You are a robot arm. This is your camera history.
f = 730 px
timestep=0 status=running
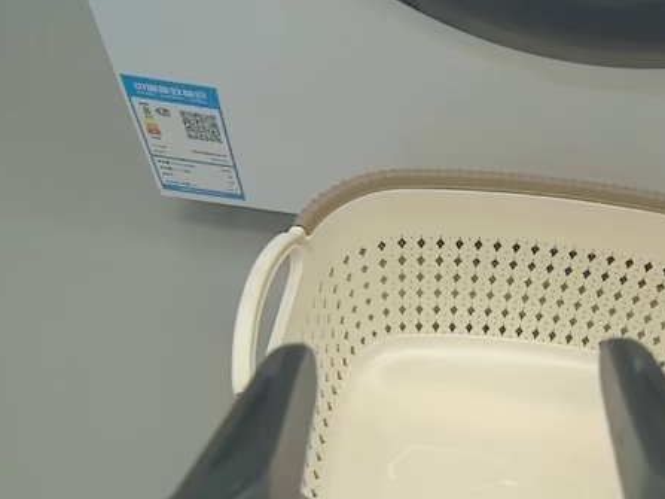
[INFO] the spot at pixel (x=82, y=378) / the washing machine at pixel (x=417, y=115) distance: 10.3 in
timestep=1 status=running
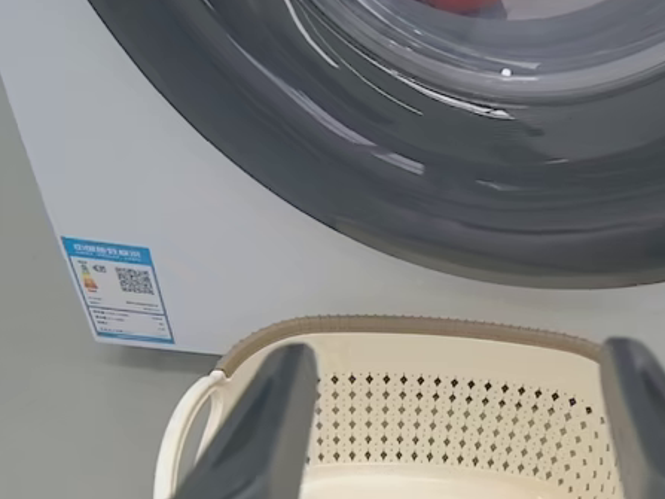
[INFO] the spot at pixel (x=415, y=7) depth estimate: 14.3 in
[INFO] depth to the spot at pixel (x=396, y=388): 17.9 in
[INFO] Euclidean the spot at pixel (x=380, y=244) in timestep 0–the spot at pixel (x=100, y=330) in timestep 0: 8.2 in
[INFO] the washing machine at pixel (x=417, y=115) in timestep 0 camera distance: 16.3 in
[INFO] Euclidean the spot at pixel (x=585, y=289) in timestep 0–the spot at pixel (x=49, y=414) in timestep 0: 12.9 in
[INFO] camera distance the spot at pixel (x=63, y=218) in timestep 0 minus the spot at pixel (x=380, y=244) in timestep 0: 6.4 in
